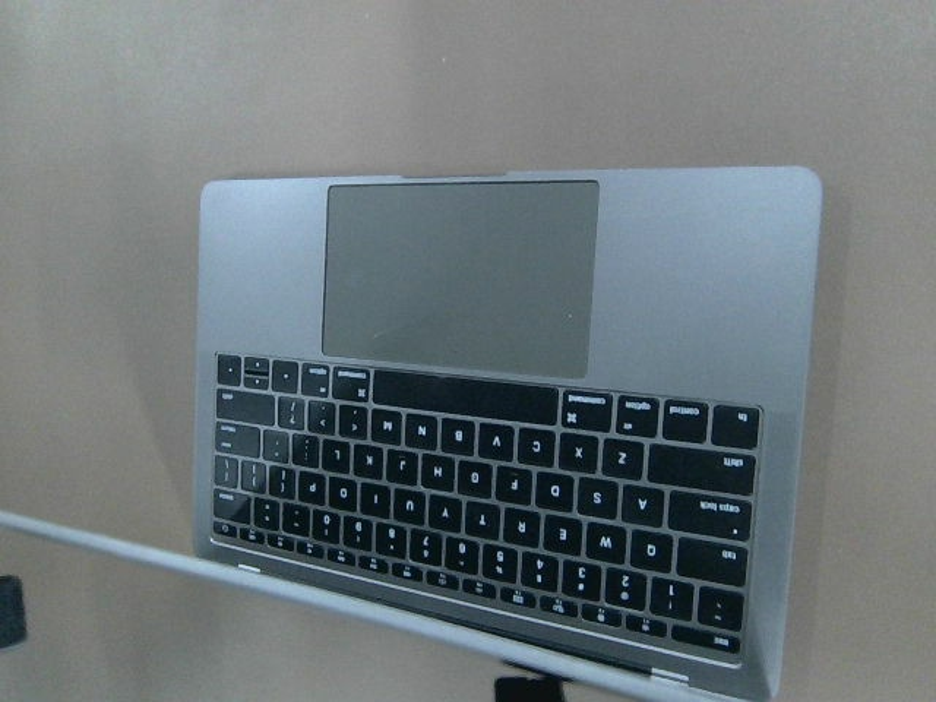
The keyboard @ (590, 511): how wide, in inches? Just the number.
4.2

Along the viewing direction, how far away is the keyboard @ (590, 511), in inches? Just the number.
11.6

